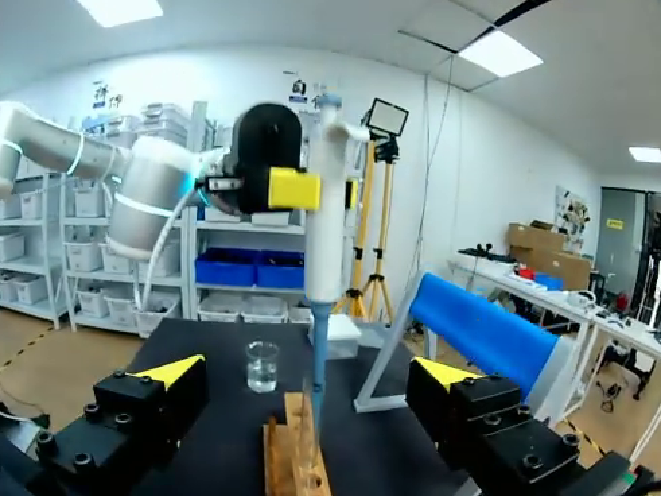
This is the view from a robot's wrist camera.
**How far does the spot at x=490, y=165 lie from the point of view of this shot?
A: 2.82m
B: 6.10m**
A

**How far do you reckon the spot at x=523, y=293 is from the spot at x=125, y=113?
A: 3.57m
B: 6.46m**
A

**What's the depth to the spot at x=321, y=328?
A: 0.13m
B: 0.21m
C: 0.33m**
B

**Tell me how far into the scene the spot at x=125, y=113 sits, measured from the camera.
A: 4.10m
B: 0.90m
C: 1.92m**
C

